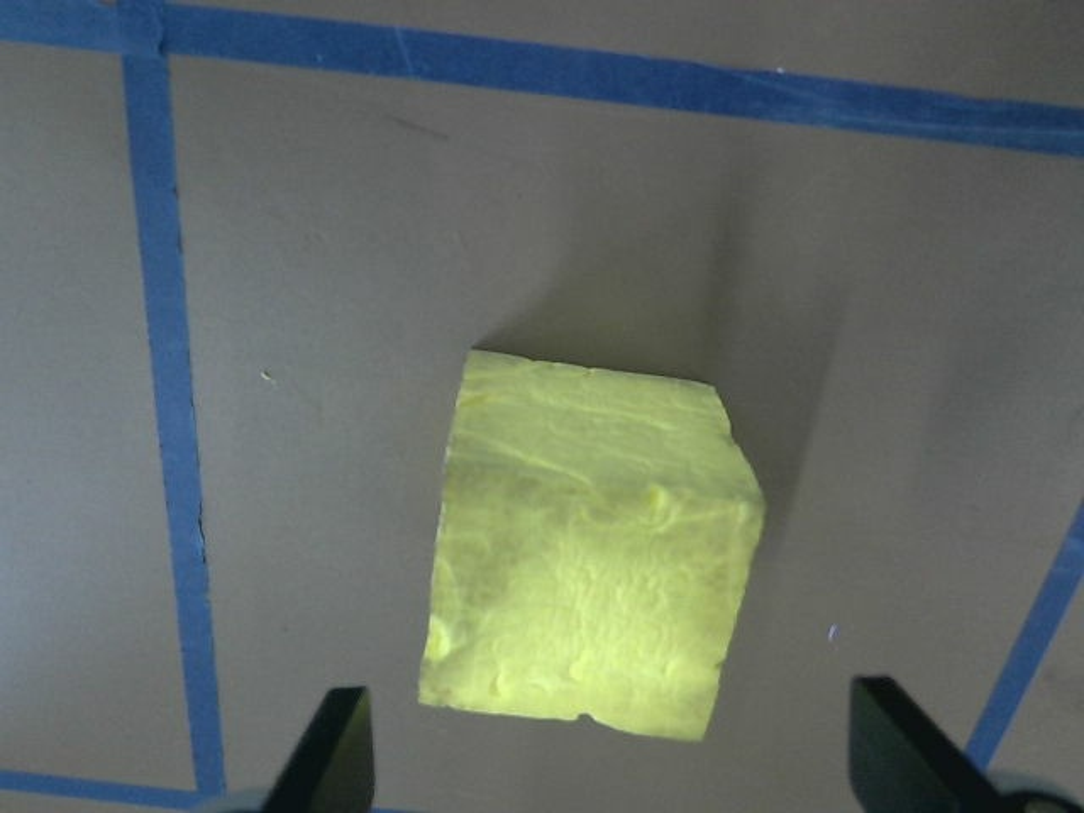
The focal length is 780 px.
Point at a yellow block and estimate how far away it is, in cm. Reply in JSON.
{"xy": [588, 571], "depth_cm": 15.0}
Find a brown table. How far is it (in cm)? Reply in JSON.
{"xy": [339, 337], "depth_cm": 19.3}
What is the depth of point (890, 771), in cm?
12.8
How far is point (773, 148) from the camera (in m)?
0.17
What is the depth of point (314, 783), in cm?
11.2
